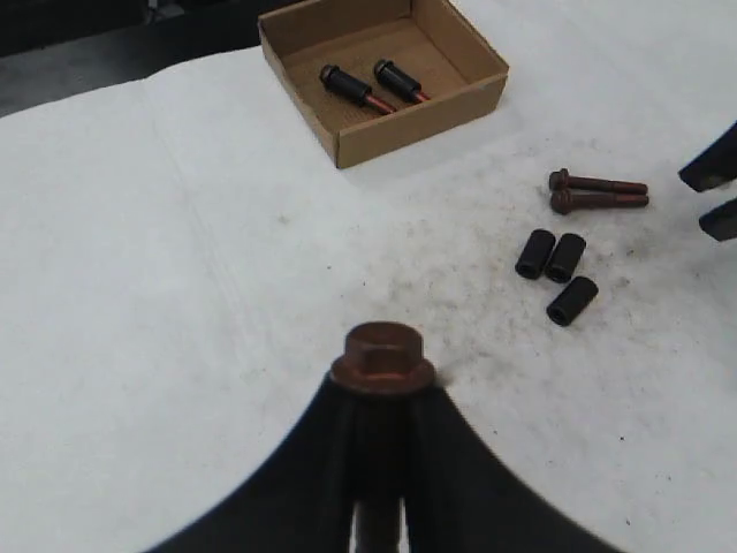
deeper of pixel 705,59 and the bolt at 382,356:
Pixel 705,59
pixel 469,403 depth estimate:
34.7 cm
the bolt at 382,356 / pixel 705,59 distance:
56.9 cm
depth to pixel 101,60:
50.5 cm
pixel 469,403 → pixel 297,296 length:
13.0 cm
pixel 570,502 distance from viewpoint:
31.9 cm
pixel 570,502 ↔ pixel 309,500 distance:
29.6 cm
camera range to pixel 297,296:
38.2 cm
